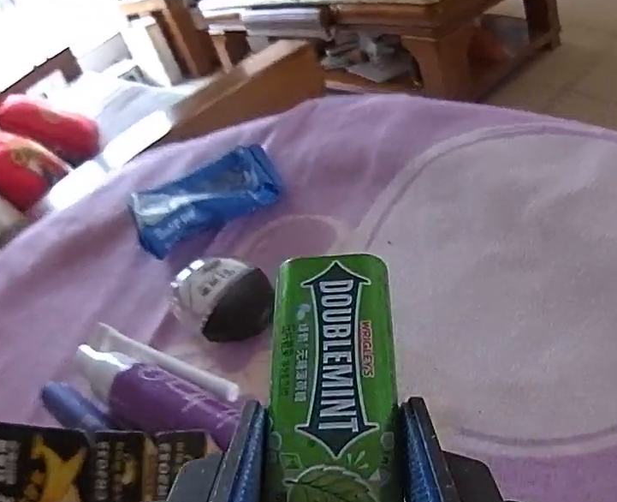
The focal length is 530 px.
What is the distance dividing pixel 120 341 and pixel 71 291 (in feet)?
0.29

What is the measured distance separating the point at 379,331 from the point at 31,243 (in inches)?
11.88

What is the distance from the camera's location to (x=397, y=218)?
0.734ft

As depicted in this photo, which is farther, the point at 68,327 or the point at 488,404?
the point at 68,327

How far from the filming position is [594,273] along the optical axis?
16.6 centimetres

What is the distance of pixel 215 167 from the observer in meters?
0.29

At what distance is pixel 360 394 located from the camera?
0.354 feet

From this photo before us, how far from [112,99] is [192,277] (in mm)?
1877

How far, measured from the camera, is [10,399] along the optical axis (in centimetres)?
23.1

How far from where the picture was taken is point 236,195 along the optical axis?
0.26 metres

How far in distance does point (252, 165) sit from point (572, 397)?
0.19m

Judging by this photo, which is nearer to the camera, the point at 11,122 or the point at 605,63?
the point at 11,122

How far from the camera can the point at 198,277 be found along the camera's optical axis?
0.22 m

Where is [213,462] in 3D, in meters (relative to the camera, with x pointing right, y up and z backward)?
(-0.018, -0.040, -0.094)

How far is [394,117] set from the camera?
278mm

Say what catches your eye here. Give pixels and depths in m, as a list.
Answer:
- gum pack [333, 397]: 0.108 m

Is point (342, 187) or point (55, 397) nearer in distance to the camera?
point (55, 397)

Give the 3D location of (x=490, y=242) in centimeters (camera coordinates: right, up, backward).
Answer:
(6.9, 0.4, -19.5)
